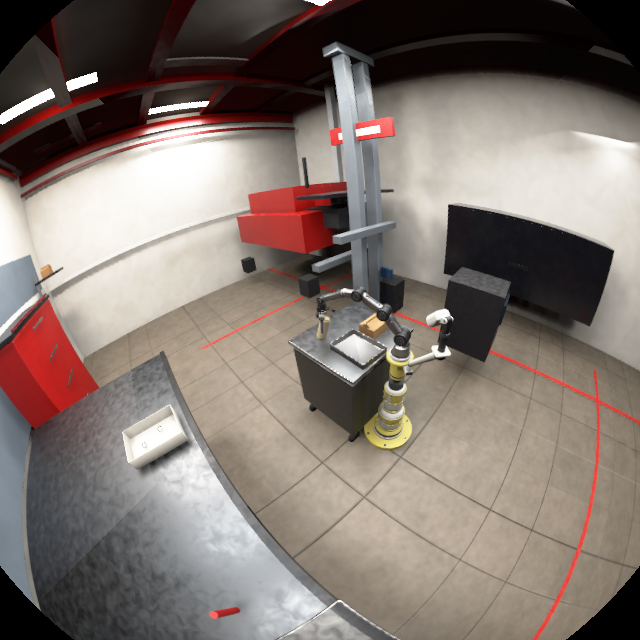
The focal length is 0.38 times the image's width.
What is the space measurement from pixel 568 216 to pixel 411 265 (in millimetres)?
3063

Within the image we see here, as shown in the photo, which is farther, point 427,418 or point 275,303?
point 275,303

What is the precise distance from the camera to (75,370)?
1.769 m

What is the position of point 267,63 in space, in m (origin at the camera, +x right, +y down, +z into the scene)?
(-0.752, -3.673, 2.023)

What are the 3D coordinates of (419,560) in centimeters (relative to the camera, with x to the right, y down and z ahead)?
(65.2, 157.5, 93.4)

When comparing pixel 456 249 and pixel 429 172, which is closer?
pixel 456 249

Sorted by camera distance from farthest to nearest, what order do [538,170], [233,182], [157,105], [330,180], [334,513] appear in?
1. [330,180]
2. [233,182]
3. [157,105]
4. [538,170]
5. [334,513]

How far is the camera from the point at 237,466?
1725mm

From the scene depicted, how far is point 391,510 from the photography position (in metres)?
1.310

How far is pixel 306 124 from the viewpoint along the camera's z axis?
4.448 meters

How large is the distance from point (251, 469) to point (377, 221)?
3122mm

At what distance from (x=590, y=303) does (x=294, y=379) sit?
3.863 meters

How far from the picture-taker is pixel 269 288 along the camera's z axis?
4797 mm

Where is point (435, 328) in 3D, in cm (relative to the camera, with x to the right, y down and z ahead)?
(158.5, 11.7, 308.3)

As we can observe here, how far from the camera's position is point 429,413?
199.5 centimetres

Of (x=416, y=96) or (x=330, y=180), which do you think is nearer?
(x=416, y=96)

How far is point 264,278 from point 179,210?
7.911ft

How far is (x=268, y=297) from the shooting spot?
174.79 inches

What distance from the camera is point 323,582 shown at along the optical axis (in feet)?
2.942

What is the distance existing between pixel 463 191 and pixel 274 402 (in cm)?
399.8

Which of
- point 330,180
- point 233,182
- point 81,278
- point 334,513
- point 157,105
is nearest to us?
point 334,513

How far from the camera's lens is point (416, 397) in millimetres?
2182

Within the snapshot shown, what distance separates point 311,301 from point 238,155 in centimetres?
362.9
